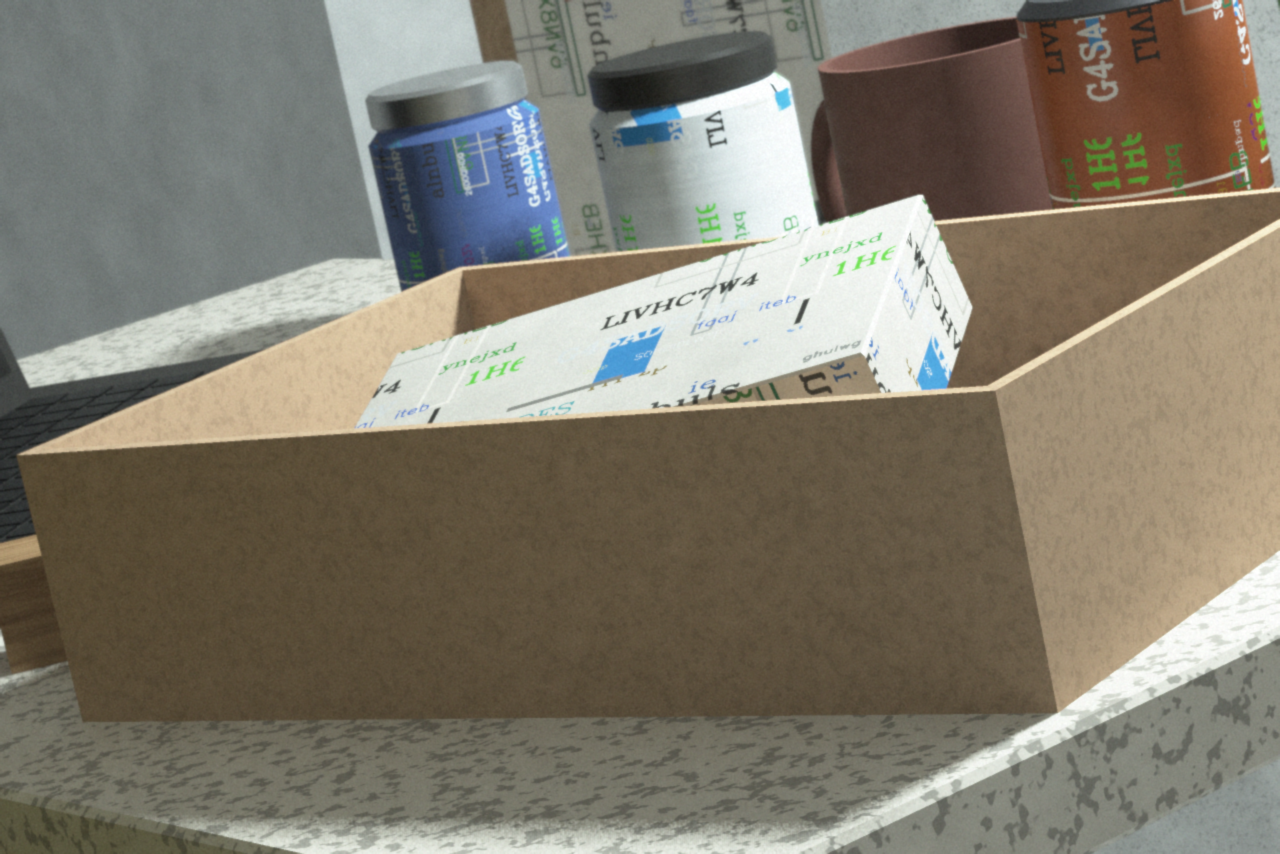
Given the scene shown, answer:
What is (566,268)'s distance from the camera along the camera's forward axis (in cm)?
114.5

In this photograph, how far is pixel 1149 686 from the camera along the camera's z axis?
86.1 cm

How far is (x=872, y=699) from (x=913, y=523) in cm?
4.6

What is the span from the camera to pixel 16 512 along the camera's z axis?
127.2cm

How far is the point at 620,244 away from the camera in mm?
1419

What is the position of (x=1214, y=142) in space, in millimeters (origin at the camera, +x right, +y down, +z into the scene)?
(167, -83, 1113)

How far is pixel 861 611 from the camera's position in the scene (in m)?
0.88

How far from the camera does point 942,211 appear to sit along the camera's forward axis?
4.033ft

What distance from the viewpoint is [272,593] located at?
97.8 cm

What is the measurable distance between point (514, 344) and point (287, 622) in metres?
0.11

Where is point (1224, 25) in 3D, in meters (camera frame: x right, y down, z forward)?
(0.170, -0.116, 1.113)

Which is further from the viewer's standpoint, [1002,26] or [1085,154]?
[1002,26]

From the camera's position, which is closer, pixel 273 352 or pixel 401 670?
pixel 401 670

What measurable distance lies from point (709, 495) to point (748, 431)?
2.1 cm

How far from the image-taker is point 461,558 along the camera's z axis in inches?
37.00

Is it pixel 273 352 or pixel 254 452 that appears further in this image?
pixel 273 352

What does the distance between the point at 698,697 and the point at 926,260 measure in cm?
14.7
